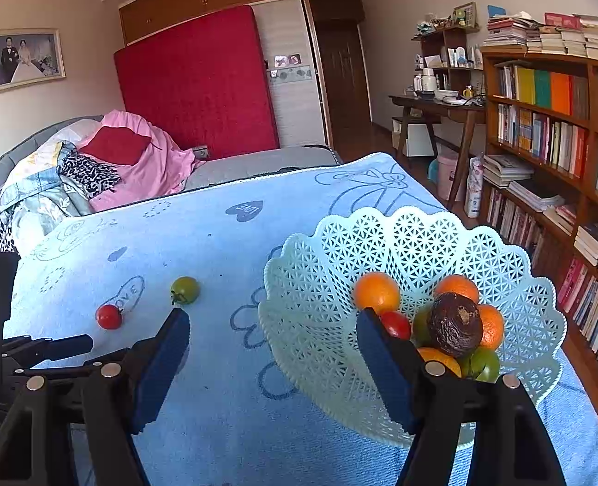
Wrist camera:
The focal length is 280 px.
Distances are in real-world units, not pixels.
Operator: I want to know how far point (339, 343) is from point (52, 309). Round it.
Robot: roughly 0.37 metres
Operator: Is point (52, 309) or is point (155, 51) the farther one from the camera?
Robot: point (155, 51)
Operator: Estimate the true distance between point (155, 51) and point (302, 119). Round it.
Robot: roughly 1.97 metres
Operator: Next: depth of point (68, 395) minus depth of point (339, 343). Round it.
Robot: roughly -0.14 metres
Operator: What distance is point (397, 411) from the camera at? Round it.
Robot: roughly 0.07 metres
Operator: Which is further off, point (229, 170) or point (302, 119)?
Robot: point (302, 119)
